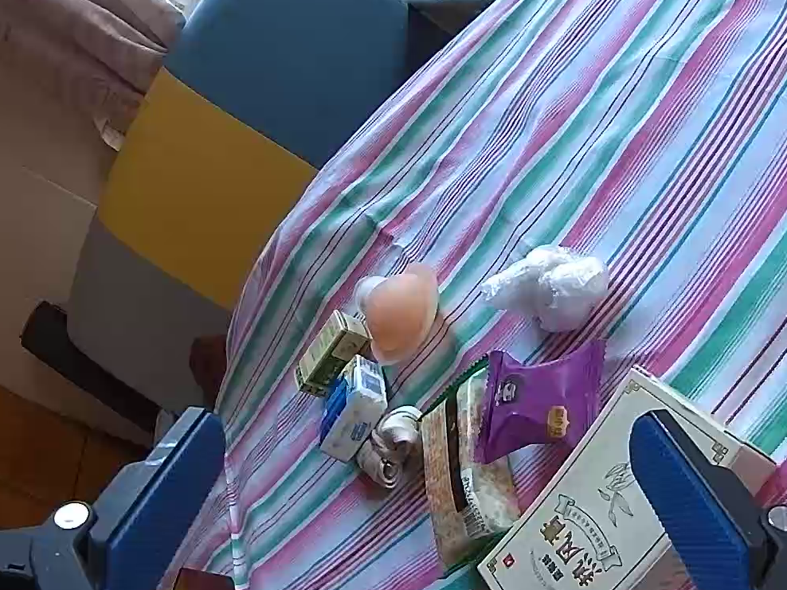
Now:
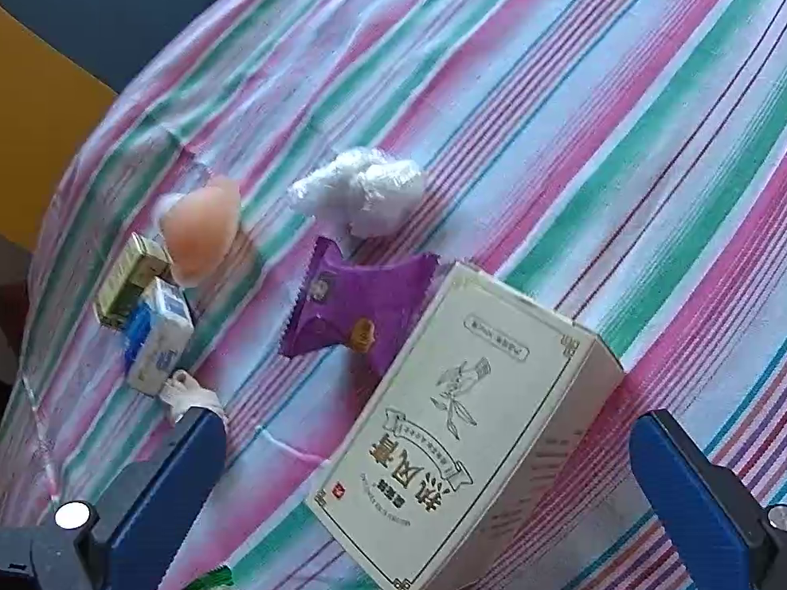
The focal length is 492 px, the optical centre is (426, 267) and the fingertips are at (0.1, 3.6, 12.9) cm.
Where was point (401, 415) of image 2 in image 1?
[571, 501]
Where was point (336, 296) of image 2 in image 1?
[526, 392]
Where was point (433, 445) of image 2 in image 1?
[594, 530]
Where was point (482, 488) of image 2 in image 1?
[629, 570]
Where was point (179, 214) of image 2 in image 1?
[380, 298]
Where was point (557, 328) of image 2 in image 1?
[710, 435]
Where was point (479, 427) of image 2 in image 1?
[635, 518]
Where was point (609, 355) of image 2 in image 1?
[759, 455]
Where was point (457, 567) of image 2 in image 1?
out of view
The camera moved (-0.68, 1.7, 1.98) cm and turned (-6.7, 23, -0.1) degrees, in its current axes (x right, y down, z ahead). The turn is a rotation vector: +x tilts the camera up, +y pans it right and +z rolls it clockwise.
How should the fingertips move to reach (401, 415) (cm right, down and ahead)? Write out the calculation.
Match in image 1: (571, 501)
Lens distortion: too large to triangulate
Depth by eye ≈ 14.1 cm
Right of the camera ≈ -0.7 cm
Down from the camera ≈ 4.4 cm
From the fingertips = (right, down, depth) - fingertips = (-0.7, 4.4, 14.1) - (0.1, 3.6, 12.9) = (-0.8, 0.8, 1.2) cm
If I closed now, would that point be between the fingertips? maybe
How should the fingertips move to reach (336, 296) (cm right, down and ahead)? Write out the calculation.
Match in image 1: (526, 392)
Lens distortion: too large to triangulate
Depth by eye ≈ 20.4 cm
Right of the camera = (x - centre x) * depth / focal length = (336 - 426) * 20.4 / 492 = -3.7 cm
Down from the camera = (y - centre y) * depth / focal length = (296 - 267) * 20.4 / 492 = 1.2 cm
From the fingertips = (right, down, depth) - fingertips = (-3.7, 1.2, 20.4) - (0.1, 3.6, 12.9) = (-3.8, -2.4, 7.5) cm
If I closed now, would that point be between the fingertips? no
